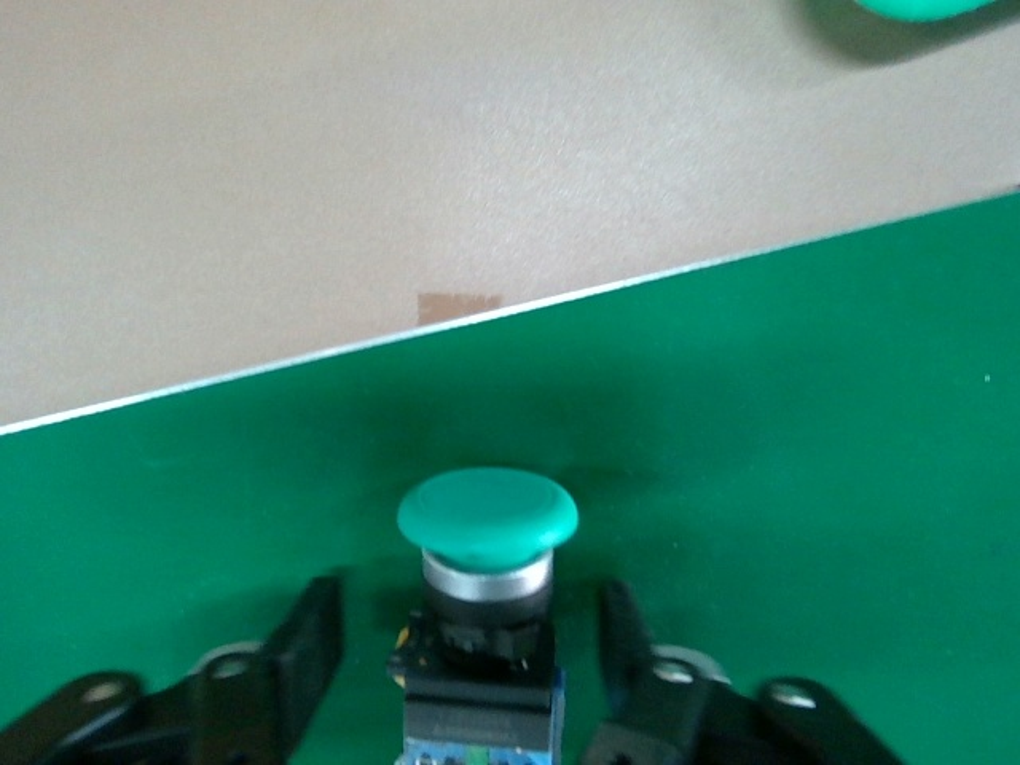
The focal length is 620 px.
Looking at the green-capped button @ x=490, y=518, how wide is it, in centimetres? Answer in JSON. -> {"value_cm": 4}
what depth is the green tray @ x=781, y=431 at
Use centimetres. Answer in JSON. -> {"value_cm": 14}
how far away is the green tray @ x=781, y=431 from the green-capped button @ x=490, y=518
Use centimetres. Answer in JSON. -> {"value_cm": 7}
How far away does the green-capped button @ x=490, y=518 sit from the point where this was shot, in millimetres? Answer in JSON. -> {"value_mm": 126}
